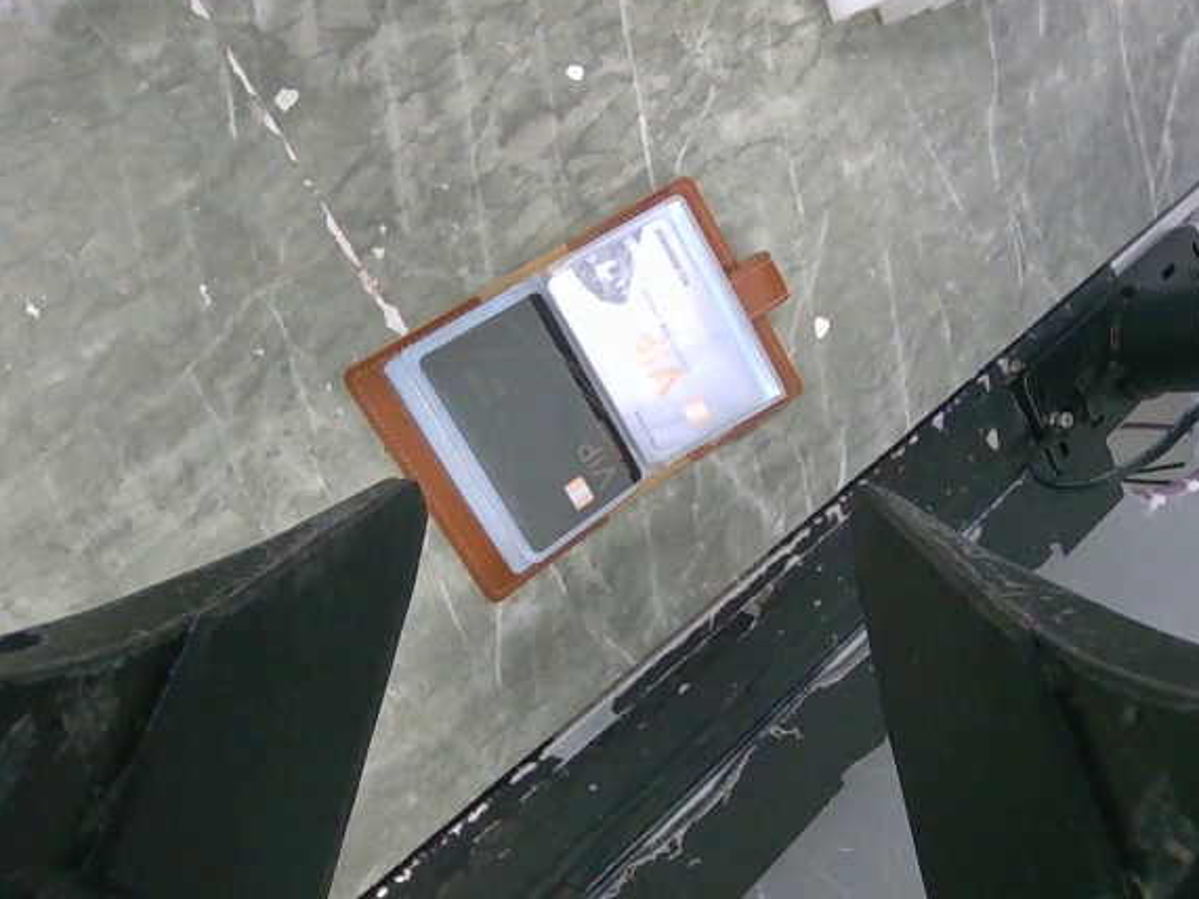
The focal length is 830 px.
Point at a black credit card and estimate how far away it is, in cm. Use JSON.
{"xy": [509, 379], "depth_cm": 30.7}
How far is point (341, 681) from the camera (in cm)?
12.0
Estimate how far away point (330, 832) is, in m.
0.117
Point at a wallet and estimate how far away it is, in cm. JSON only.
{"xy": [624, 353], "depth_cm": 32.9}
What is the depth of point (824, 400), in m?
0.394
